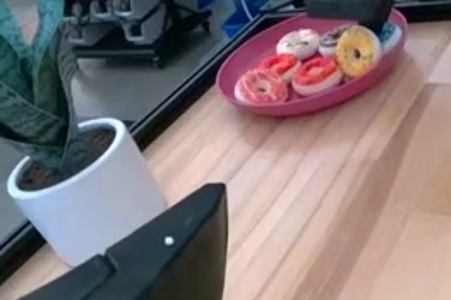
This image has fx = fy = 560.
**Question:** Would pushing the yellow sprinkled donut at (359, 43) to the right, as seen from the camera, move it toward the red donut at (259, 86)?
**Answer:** No.

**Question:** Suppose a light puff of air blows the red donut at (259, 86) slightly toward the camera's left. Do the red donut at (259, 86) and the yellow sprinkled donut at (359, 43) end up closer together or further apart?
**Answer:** Further apart.

